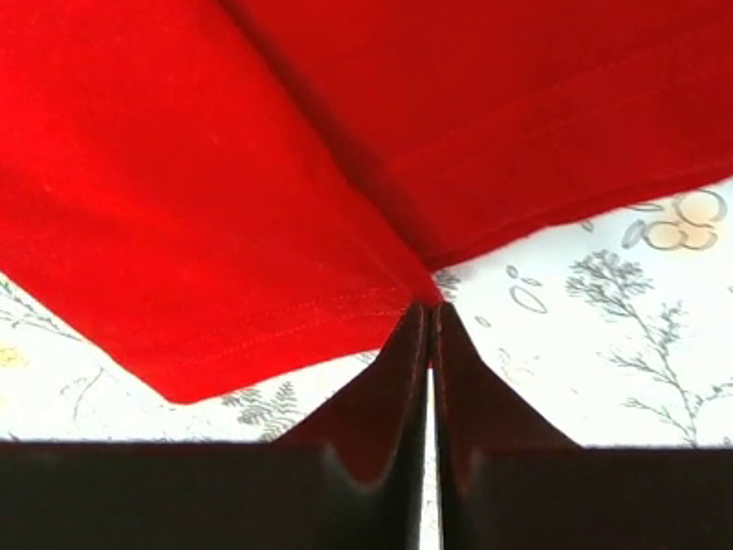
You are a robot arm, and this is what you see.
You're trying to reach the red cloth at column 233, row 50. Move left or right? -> left
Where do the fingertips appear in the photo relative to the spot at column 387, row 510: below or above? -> above
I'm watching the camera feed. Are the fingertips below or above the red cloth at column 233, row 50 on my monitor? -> below
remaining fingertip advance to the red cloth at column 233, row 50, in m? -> 0.021 metres
